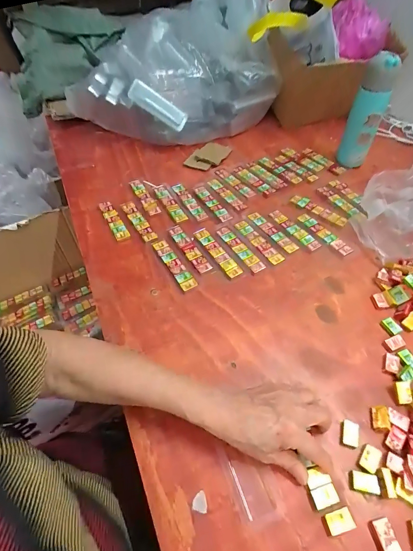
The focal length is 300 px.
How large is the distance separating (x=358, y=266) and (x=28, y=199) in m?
0.897

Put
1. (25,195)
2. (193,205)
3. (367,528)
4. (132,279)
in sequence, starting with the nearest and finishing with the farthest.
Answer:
1. (367,528)
2. (132,279)
3. (193,205)
4. (25,195)

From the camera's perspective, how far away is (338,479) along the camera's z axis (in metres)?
0.331

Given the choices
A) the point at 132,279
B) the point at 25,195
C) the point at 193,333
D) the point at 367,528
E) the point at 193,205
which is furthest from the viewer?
the point at 25,195

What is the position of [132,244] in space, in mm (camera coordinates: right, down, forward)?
(-135, -57, 546)

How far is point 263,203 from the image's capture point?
608 mm

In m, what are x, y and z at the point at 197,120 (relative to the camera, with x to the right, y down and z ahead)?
(-0.022, -0.382, 0.724)

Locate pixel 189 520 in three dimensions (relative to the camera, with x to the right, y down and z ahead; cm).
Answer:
(-1.7, 24.5, 31.0)

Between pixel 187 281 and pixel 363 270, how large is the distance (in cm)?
29.5

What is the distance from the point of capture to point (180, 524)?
30.9 cm

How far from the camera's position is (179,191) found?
0.631m

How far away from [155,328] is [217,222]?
0.244 m

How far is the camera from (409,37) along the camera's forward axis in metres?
0.688

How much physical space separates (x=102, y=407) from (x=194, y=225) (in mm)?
449

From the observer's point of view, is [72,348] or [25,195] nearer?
[72,348]

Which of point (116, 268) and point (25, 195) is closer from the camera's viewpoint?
point (116, 268)

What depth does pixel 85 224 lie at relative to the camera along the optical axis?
0.585 metres

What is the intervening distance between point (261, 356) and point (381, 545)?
21.1 centimetres

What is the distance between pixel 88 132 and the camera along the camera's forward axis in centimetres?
80.4

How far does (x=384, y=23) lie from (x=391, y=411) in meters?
0.908

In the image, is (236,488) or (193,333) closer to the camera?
(236,488)

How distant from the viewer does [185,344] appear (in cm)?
42.8

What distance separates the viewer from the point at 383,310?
0.455m
